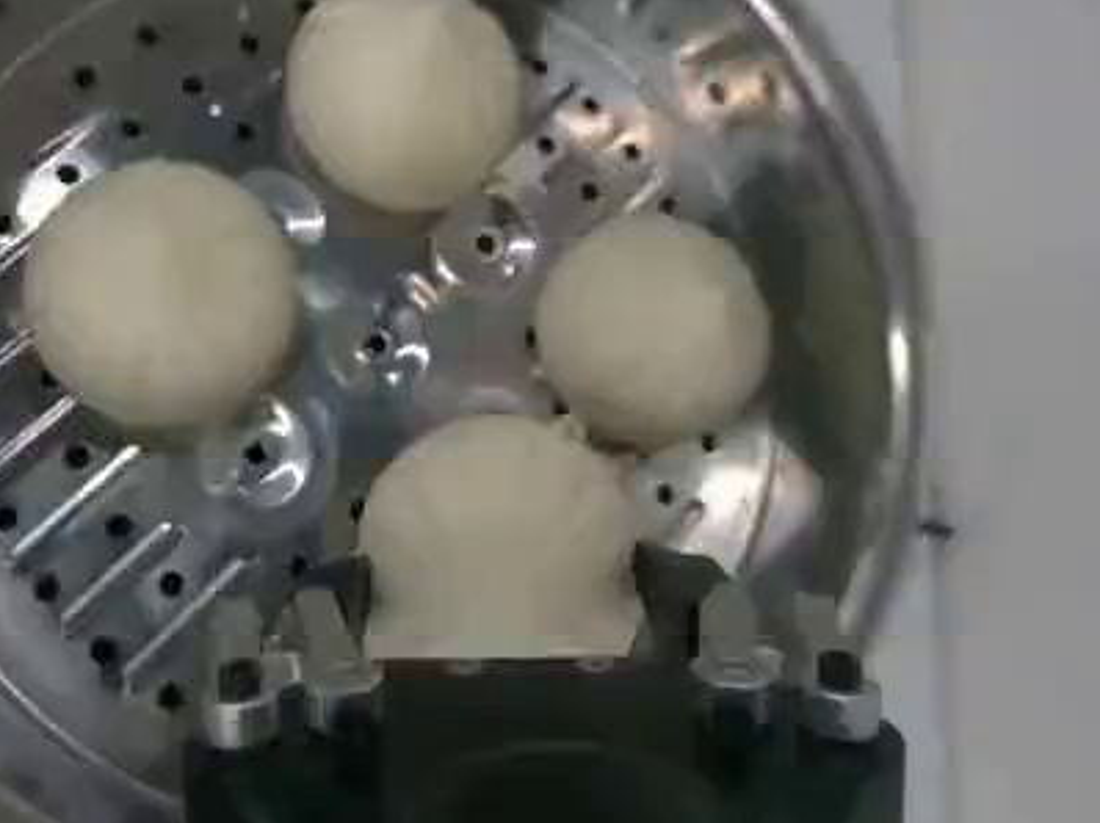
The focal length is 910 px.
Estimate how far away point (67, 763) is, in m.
0.227
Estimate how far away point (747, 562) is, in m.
0.280
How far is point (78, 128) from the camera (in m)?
0.280
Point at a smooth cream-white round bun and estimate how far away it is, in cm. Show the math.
Location: (399, 56)
Edge pixels: (302, 24), (502, 153)
Size in the image = sqrt((502 - 302)**2 + (153 - 24)**2) = 238 px
Actual size ~ 7.1 cm
Distance = focal length * actual size / size in the image = 910 * 7.1 / 238 = 27.1 cm
